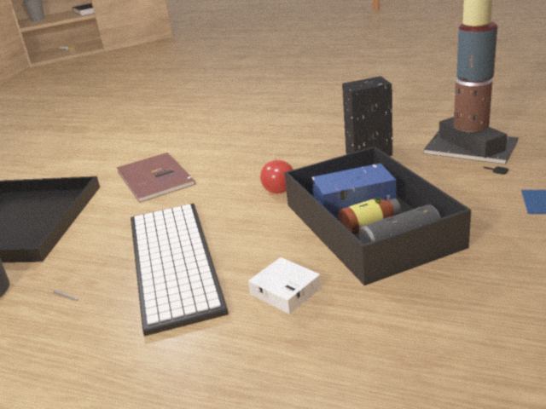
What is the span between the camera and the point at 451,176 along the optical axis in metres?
1.214

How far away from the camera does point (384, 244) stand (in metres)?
0.916

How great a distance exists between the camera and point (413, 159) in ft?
4.263

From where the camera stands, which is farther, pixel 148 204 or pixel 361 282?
pixel 148 204

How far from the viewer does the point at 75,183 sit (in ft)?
4.417

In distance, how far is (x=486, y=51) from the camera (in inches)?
46.39

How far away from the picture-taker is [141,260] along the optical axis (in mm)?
1041

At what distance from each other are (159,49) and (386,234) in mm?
1696

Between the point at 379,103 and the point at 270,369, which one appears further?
the point at 379,103

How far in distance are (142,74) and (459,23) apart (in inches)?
46.87

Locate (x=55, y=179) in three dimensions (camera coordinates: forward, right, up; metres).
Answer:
(1.347, -0.491, 0.057)

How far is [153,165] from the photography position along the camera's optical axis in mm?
1396

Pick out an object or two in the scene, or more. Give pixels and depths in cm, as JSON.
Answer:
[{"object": "can", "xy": [476, 53], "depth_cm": 118.1}]

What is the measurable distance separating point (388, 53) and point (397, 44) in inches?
4.00

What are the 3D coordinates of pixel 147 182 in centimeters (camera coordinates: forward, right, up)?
(132.1, -27.9, 4.8)

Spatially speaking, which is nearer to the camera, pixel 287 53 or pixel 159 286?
pixel 159 286

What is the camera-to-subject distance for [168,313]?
0.906 m

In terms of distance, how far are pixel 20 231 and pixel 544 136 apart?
44.94 inches
